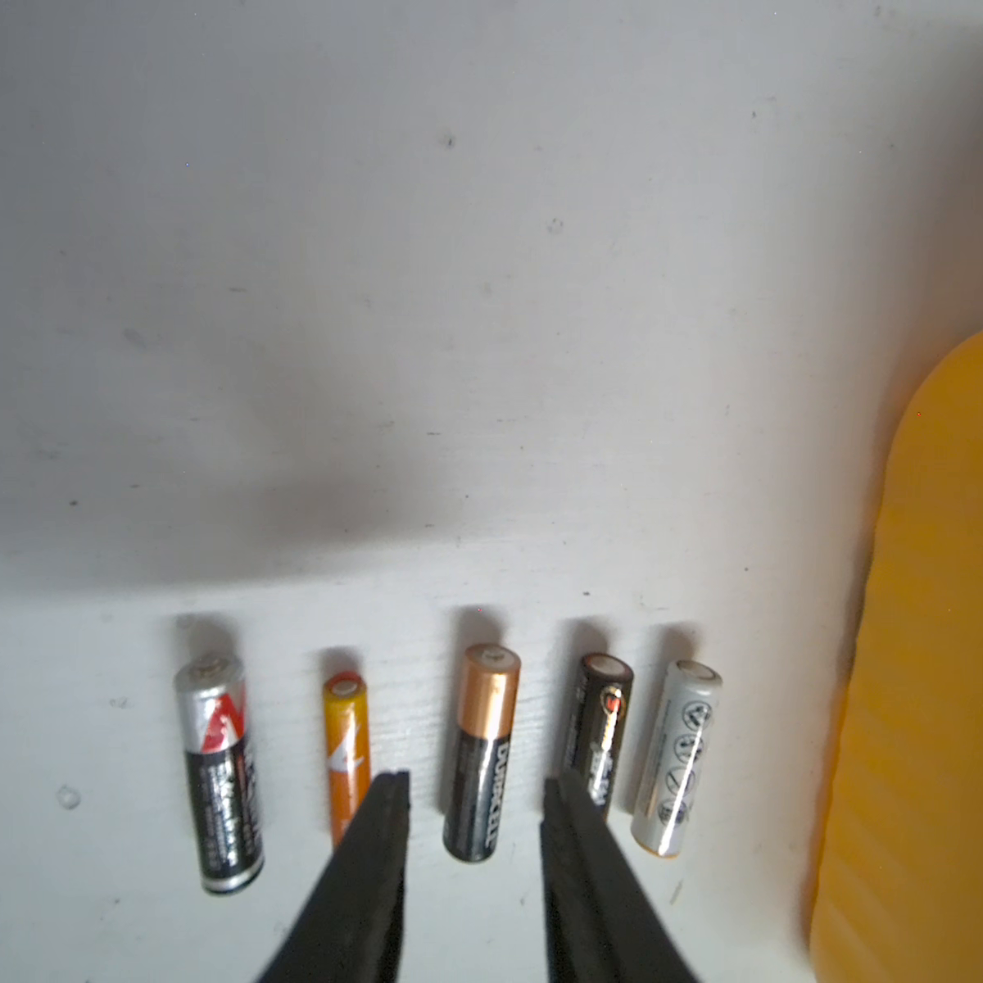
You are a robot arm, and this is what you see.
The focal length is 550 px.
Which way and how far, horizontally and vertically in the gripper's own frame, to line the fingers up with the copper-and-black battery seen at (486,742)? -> right: 0.1 centimeters, then down: 2.1 centimeters
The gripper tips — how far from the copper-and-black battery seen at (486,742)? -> around 3.5 centimeters
